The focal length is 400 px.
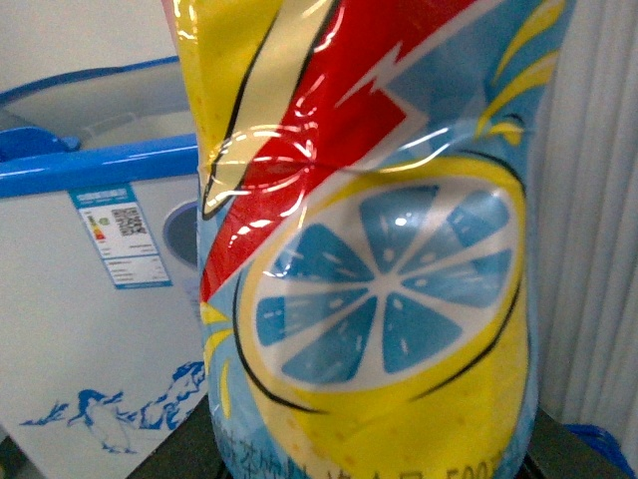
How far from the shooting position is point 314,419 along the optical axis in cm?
6.1

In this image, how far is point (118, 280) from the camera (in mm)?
368

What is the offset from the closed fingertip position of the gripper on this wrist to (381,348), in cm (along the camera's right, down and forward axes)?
(0.2, -0.6, -3.8)

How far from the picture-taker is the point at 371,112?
0.063m

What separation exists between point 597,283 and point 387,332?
26.61 inches

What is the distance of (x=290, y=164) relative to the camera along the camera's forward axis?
64 millimetres

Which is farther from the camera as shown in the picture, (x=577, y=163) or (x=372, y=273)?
(x=577, y=163)

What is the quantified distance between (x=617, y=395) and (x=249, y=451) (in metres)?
0.794

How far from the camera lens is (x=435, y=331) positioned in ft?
0.203

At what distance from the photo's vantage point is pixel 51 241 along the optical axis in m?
0.351

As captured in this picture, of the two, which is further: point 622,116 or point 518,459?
point 622,116

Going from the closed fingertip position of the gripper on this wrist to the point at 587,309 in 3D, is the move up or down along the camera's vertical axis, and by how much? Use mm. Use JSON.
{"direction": "down", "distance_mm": 80}

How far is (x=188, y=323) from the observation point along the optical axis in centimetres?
39.3

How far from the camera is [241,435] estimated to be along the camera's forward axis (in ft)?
0.212

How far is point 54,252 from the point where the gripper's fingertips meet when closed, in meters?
0.356

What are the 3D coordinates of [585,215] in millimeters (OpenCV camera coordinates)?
(386, -42, 570)

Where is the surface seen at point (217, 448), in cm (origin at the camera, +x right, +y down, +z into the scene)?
(-1.6, 3.2, 6.2)

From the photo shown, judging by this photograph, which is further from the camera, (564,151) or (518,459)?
(564,151)

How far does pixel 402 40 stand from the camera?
61mm

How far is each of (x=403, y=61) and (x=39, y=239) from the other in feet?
1.277

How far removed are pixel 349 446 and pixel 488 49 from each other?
0.220 ft

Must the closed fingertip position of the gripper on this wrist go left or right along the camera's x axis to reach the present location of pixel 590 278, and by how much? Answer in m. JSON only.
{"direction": "right", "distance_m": 0.399}

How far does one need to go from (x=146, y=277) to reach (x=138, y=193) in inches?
3.37

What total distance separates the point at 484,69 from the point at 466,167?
1.7cm

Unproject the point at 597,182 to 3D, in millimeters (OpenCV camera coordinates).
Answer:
(383, -86, 542)
